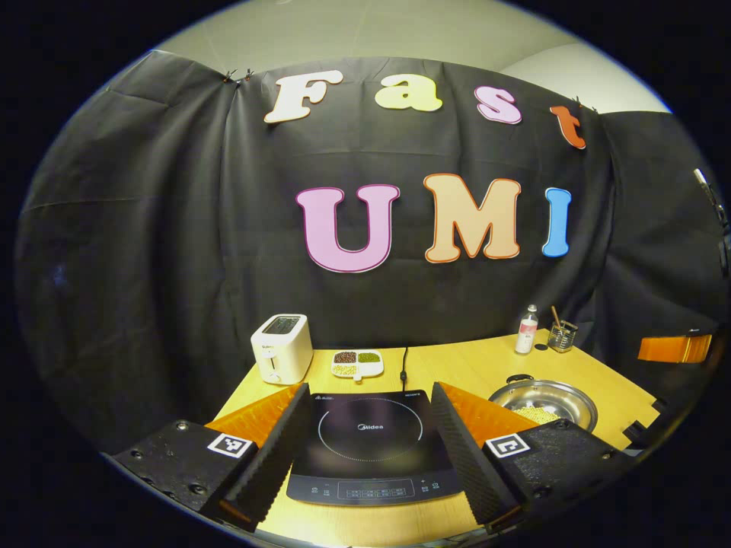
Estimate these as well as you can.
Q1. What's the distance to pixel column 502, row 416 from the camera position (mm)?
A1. About 87 millimeters

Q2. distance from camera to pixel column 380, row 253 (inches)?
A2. About 27.9 inches

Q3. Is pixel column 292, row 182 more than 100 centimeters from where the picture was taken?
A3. No

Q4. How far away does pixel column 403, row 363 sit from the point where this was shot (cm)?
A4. About 67.2 centimeters

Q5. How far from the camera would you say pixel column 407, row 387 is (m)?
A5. About 0.553 meters

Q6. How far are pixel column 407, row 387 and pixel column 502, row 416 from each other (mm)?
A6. About 530 millimeters

